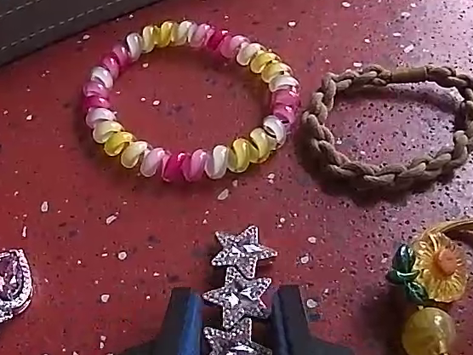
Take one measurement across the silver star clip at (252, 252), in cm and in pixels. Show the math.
True span ≈ 1.4 cm
Edges: (221, 248), (276, 255)
Apparent span = √((276 - 221)² + (255 - 248)²) = 55 px
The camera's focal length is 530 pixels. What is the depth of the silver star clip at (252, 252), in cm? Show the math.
Depth = focal length × true span / apparent span = 530 × 1.4 / 55 = 13.5 cm
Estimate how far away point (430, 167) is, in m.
0.146
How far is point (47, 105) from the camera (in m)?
0.176
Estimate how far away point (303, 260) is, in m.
0.138
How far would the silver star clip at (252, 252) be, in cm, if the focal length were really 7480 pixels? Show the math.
Depth = focal length × true span / apparent span = 7480 × 1.4 / 55 = 190.4 cm
